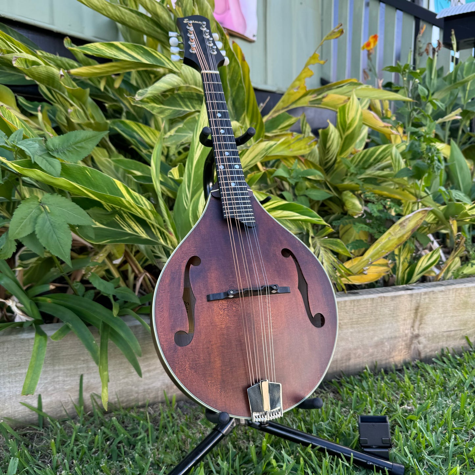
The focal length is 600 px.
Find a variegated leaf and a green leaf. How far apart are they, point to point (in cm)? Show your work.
Variegated leaf: at (128, 54), depth ≈ 118.9 cm
Green leaf: at (191, 182), depth ≈ 108.3 cm
Offset across the image ≈ 29.8 cm
Depth offset = 118.9 - 108.3 = 10.6 cm
Total distance = sqrt(offset across the image^2 + depth offset^2) = sqrt(29.8^2 + 10.6^2) = 31.6 cm
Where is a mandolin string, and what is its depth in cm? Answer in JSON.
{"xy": [234, 246], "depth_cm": 90.7}
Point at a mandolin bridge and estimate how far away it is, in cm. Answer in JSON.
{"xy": [249, 292], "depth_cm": 88.2}
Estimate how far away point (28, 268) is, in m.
1.114
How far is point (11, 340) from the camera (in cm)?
103.2
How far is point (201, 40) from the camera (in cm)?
101.4
